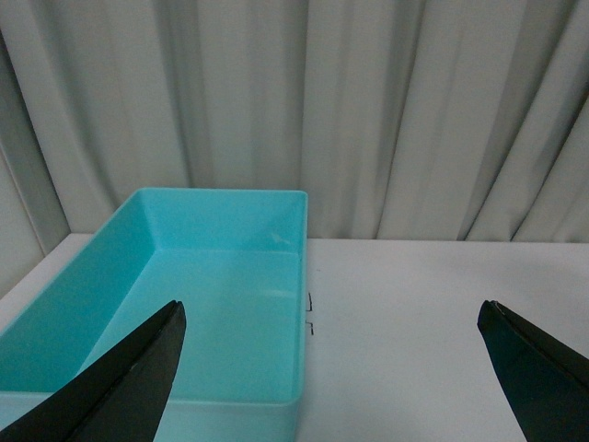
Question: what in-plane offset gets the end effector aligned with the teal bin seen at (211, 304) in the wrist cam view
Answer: Left 11.3 cm; down 24.7 cm

